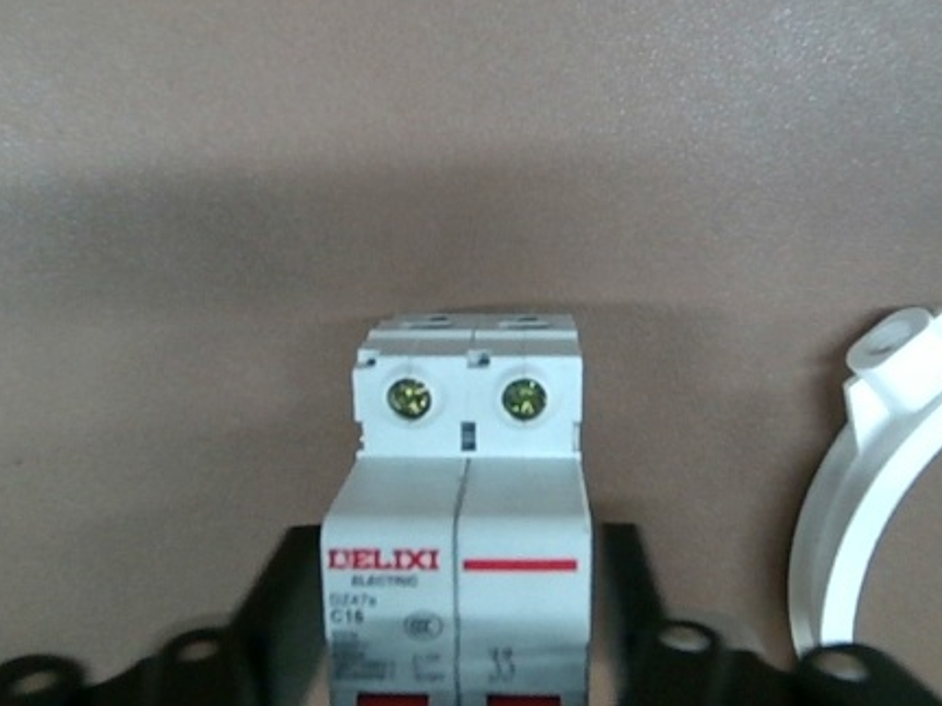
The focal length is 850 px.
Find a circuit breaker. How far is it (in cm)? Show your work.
Pixel: (456, 528)
Opposite edges: (323, 545), (589, 545)
Apparent size = 589 - 323 = 266 px
Physical size: about 3.5 cm
Depth = focal length * physical size / apparent size = 850 * 3.5 / 266 = 11.2 cm
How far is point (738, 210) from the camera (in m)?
0.164
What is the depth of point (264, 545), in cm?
17.6
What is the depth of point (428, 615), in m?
0.110
